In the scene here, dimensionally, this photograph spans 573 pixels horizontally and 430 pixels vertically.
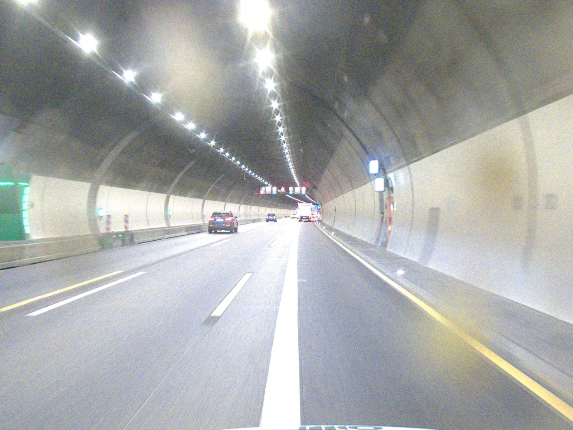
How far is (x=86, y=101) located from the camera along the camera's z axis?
90.7 feet

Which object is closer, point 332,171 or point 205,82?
point 205,82

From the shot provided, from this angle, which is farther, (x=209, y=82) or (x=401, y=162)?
(x=209, y=82)

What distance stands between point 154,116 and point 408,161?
827 inches

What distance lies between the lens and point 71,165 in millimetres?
32046

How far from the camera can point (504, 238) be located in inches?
421

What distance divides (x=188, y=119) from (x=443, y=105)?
96.4 ft

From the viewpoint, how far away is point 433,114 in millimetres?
14442

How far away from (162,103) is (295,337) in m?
28.7

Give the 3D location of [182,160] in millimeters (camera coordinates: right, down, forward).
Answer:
(-9341, -4665, 52548)

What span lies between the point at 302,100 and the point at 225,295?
20.4 m

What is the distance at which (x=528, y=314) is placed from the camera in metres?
8.54

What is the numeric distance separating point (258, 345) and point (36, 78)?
19542mm

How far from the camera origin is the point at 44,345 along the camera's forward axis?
20.3 feet

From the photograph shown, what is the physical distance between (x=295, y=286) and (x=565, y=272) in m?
5.55

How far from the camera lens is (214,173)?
6926 centimetres

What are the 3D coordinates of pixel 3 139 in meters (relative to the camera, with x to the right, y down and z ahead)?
(-11.64, -2.97, 24.17)

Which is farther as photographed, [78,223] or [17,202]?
[78,223]

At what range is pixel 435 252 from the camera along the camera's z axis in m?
15.6

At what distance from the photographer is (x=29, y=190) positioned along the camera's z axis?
92.5 ft

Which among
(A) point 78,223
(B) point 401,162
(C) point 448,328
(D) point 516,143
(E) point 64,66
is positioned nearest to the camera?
(C) point 448,328

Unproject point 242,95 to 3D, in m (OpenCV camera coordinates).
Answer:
(-2.60, -6.78, 34.45)

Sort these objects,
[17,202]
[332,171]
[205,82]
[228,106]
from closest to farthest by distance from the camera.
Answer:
1. [17,202]
2. [205,82]
3. [228,106]
4. [332,171]
